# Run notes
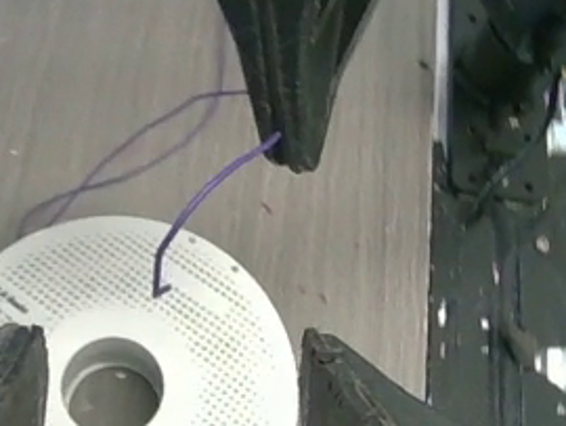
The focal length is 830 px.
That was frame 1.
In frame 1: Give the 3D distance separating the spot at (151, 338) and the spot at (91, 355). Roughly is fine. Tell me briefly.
Straight line: 0.04 meters.
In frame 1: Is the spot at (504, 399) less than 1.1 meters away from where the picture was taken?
yep
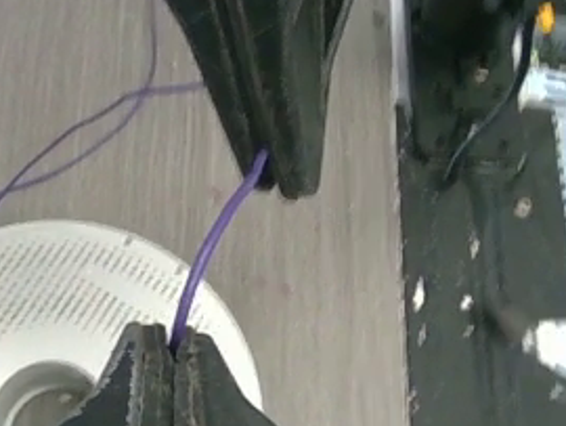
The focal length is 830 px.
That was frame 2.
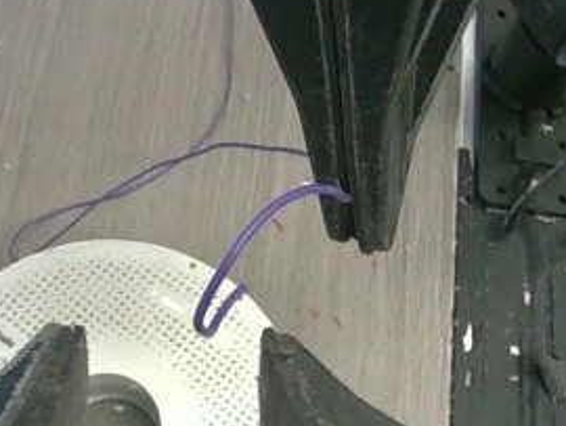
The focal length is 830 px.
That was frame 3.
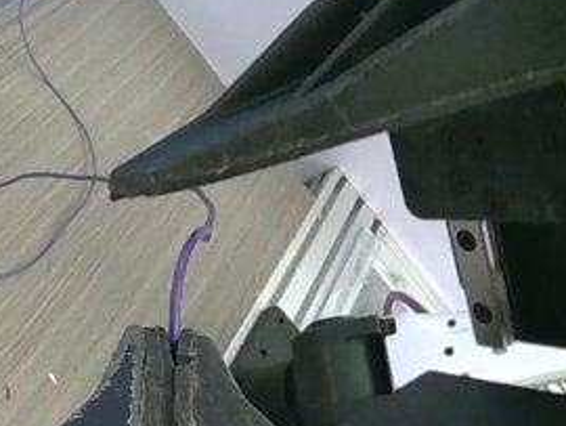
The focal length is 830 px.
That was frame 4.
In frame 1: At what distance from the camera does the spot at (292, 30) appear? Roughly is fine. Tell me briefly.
Looks like 0.22 meters.
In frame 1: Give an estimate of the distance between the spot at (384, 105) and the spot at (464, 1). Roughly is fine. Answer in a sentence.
They're about 0.12 meters apart.
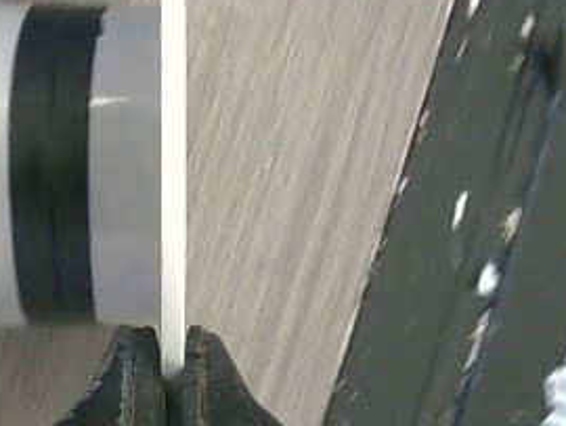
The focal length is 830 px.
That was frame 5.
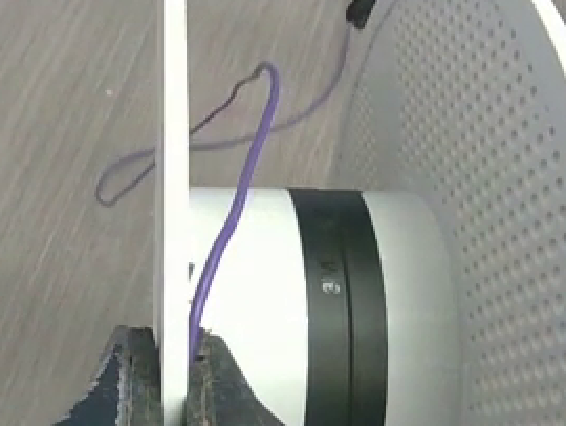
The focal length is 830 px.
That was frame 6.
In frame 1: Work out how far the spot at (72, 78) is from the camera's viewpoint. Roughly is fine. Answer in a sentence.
I'd say 0.58 meters.
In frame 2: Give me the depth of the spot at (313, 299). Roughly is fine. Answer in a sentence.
It's about 0.48 meters away.
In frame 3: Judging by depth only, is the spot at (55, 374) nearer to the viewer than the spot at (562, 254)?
yep
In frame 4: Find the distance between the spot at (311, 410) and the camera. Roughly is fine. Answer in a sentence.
It's 0.53 meters away.
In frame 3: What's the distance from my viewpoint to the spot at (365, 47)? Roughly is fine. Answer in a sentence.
I'd say 0.16 meters.
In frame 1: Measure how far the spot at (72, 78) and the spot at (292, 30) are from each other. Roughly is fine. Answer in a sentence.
I'd say 0.40 meters.
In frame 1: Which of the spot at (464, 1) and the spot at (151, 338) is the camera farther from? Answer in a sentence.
That would be the spot at (464, 1).
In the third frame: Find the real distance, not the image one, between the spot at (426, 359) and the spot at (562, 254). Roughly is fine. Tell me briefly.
Roughly 0.12 meters in a straight line.
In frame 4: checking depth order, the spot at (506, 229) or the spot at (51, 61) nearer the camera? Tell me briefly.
Going with the spot at (506, 229).
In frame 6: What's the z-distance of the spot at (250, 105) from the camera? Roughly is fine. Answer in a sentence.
Its depth is about 0.54 meters.
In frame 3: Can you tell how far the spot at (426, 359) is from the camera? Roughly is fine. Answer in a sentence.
The depth is 0.50 meters.
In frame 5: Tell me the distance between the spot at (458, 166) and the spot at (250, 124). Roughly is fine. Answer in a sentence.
I'd say 0.10 meters.
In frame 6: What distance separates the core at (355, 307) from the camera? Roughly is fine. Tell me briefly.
Maybe 0.18 meters.
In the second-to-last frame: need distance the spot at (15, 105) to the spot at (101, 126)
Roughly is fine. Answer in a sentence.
The distance is about 0.02 meters.
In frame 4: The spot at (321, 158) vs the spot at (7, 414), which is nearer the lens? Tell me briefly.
Going with the spot at (7, 414).
